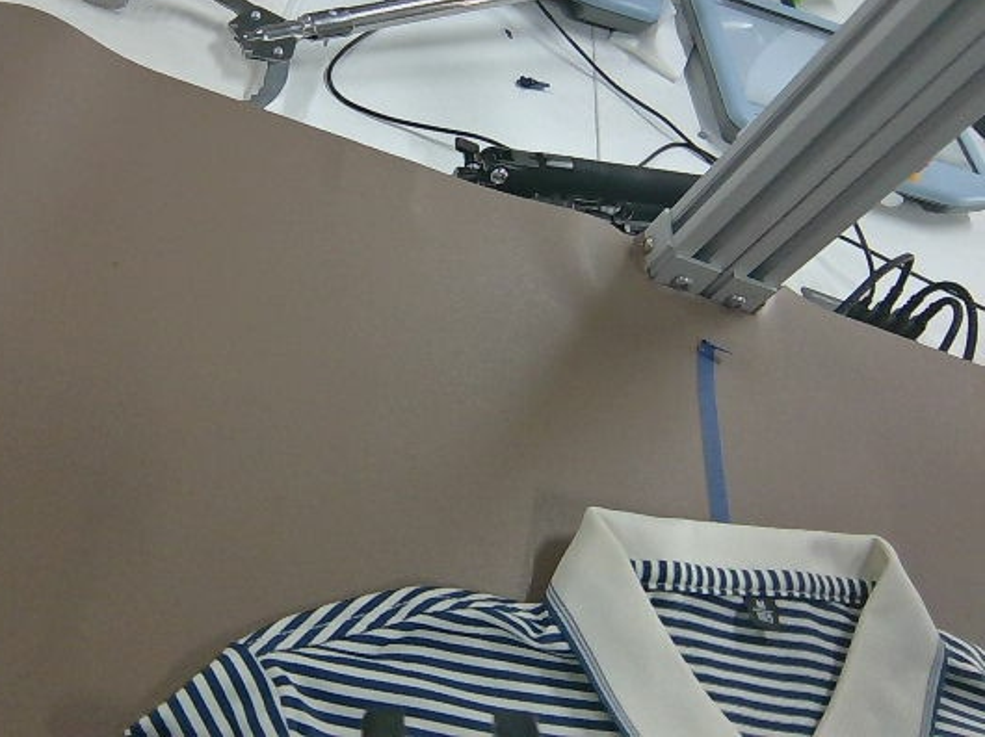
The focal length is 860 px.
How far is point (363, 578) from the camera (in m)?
0.31
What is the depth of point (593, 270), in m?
0.44
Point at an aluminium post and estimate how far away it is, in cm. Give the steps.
Pixel: (800, 162)
Edges: (807, 66), (918, 170)
Apparent size = √((918 - 807)² + (170 - 66)²) = 152 px
True size ≈ 6.6 cm
Distance = focal length · true size / apparent size = 860 · 6.6 / 152 = 37.3 cm
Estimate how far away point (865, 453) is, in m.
0.43
